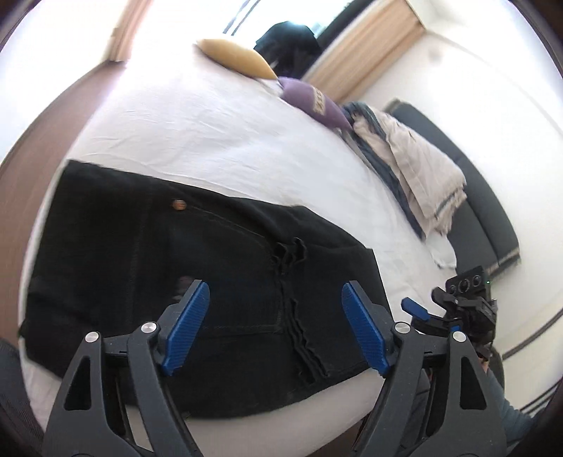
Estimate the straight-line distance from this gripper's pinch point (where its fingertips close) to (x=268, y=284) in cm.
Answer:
12.0

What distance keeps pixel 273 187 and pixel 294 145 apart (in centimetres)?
25.7

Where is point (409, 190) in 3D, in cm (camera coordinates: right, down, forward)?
(76.3, -20.1, 104.4)

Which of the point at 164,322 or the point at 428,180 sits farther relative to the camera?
the point at 428,180

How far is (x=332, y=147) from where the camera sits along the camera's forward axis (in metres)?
0.836

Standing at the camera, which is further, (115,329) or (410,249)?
(410,249)

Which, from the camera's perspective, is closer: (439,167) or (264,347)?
(264,347)

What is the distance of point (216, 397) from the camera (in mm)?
140

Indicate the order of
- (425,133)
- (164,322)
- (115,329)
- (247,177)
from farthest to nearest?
1. (425,133)
2. (247,177)
3. (115,329)
4. (164,322)

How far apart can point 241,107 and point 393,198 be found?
3.161ft

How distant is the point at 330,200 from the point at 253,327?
369 millimetres

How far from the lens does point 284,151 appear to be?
505mm

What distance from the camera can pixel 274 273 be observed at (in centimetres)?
26.1

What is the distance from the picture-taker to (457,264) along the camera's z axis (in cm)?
123.3

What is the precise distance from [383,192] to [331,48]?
225.4 cm

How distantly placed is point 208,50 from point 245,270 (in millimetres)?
991

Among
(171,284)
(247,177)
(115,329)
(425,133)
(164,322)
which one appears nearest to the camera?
(164,322)

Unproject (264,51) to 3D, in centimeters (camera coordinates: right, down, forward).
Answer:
(-10.0, -178.2, 169.4)

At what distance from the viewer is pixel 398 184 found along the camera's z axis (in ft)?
3.578

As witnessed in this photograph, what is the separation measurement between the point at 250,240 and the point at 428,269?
947 mm

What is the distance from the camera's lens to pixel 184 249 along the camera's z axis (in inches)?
7.81

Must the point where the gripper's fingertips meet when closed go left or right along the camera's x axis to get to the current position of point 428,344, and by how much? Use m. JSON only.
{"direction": "right", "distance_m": 0.059}

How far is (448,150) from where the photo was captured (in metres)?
1.441

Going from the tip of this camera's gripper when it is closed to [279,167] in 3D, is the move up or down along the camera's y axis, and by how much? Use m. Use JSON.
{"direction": "up", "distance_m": 0.155}

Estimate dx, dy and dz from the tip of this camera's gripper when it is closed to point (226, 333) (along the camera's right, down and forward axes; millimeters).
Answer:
(-45, 67, 52)

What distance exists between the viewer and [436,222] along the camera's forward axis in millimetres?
1008

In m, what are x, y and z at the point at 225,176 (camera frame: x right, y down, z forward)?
(-0.076, -0.077, 0.328)
